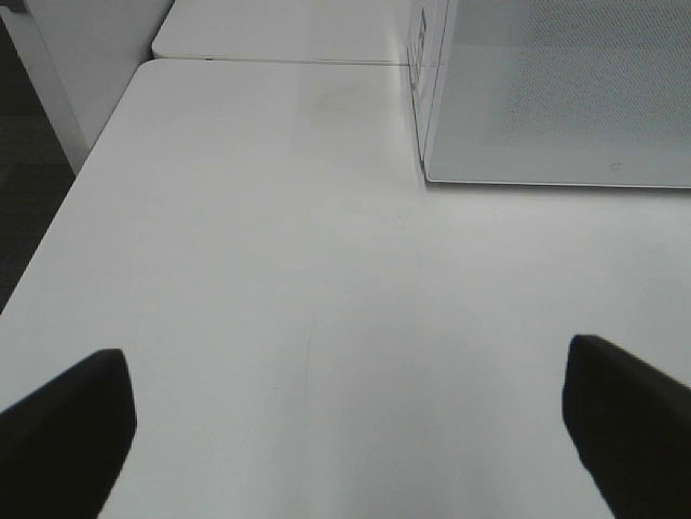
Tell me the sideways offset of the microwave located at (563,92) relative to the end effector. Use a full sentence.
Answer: To be in line with the microwave, the fingertips should slide 7.4 inches to the right.
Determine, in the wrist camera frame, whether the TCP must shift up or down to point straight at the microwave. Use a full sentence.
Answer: To be aimed dead at the microwave, I should move in my camera view up.
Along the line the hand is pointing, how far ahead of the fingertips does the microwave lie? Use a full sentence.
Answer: In the gripper's forward direction, the gap from the tips to the microwave measures 14.1 inches.
